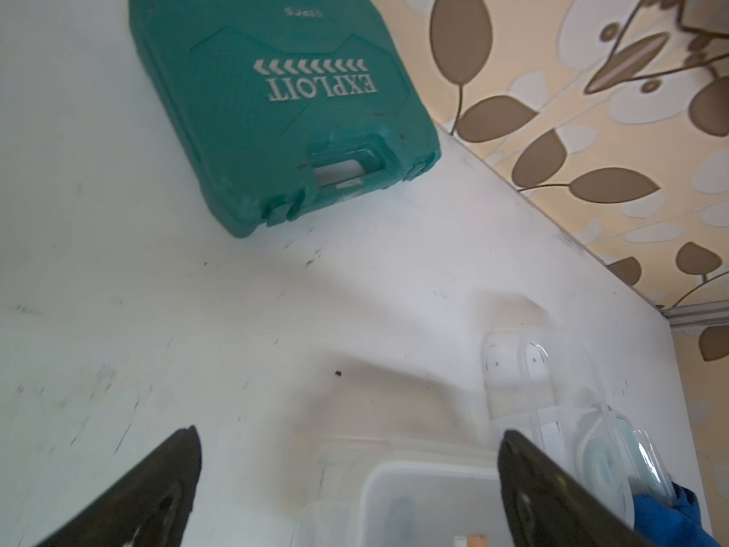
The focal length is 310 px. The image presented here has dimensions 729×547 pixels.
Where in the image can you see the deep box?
(433, 502)

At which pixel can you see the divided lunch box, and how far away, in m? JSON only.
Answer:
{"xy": [520, 379], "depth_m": 0.379}

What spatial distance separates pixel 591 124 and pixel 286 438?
513mm

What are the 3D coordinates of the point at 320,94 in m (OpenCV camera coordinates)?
(-0.038, -0.144, 0.260)

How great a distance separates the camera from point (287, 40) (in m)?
0.255

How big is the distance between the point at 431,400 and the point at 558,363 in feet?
0.777

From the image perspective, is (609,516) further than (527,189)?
No

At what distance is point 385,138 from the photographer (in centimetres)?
29.3

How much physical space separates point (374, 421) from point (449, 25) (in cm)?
41.8

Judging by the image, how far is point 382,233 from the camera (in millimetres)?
327

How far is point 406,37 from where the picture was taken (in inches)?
15.19

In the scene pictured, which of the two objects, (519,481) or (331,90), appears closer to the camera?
(519,481)

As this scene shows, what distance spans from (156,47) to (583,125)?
0.495 m

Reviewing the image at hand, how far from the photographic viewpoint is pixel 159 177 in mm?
224

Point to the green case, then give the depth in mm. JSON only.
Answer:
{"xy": [281, 108], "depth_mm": 235}

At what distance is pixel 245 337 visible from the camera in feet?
0.741

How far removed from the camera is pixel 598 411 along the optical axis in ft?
1.473

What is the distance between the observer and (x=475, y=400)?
0.331m

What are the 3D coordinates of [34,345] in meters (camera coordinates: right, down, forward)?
(-0.190, 0.039, 0.165)

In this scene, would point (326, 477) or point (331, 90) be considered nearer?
point (326, 477)
